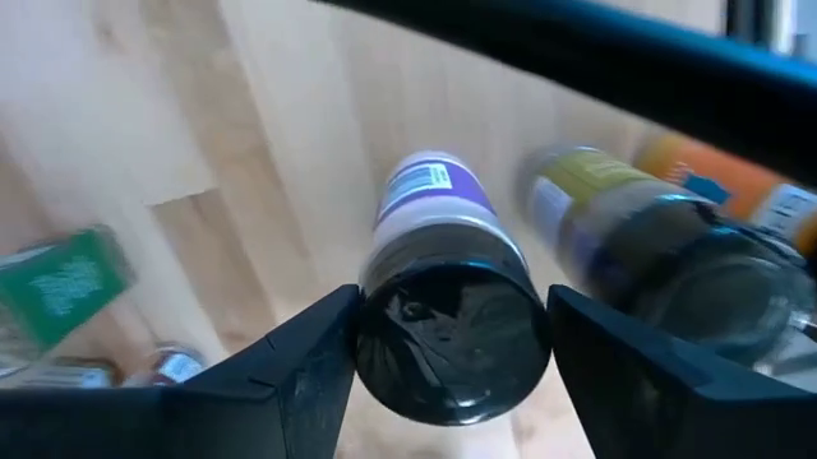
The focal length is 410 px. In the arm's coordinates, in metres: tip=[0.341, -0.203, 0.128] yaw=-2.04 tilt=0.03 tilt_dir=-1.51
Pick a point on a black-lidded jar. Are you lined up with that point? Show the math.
Black-lidded jar: at (452, 356)
Going straight down, the gripper lands at: (456, 301)
Error right in the image ≈ -0.003 m
Error up in the image ≈ -0.004 m
Image right, in the arm's axes = (cos(yaw), sin(yaw)) = (cos(-2.04), sin(-2.04)) = (-0.452, -0.892)
Image up, in the arm's axes = (-sin(yaw), cos(yaw)) = (0.892, -0.452)
Move = error right × image right + error up × image up = -0.003 × (-0.452, -0.892) + (-0.004) × (0.892, -0.452) = (-0.002, 0.004) m
Target = tip + move = (0.341, -0.203) + (-0.002, 0.004) = (0.339, -0.199) m
Length of the move = √((-0.002)² + 0.004²) = 0.004 m
Lined up (within 0.02 m)? 0.004 < 0.02, so yes
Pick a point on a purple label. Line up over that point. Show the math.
Purple label: at (432, 177)
Going straight down, the gripper lands at: (456, 301)
Error right in the image ≈ -0.003 m
Error up in the image ≈ 0.022 m
Image right, in the arm's axes = (cos(yaw), sin(yaw)) = (cos(-2.04), sin(-2.04)) = (-0.452, -0.892)
Image up, in the arm's axes = (-sin(yaw), cos(yaw)) = (0.892, -0.452)
Move = error right × image right + error up × image up = -0.003 × (-0.452, -0.892) + 0.022 × (0.892, -0.452) = (0.021, -0.007) m
Target = tip + move = (0.341, -0.203) + (0.021, -0.007) = (0.362, -0.210) m
Length of the move = √(0.021² + (-0.007)²) = 0.022 m
Already lined up (within 0.02 m)? 0.022 ≥ 0.02, so no
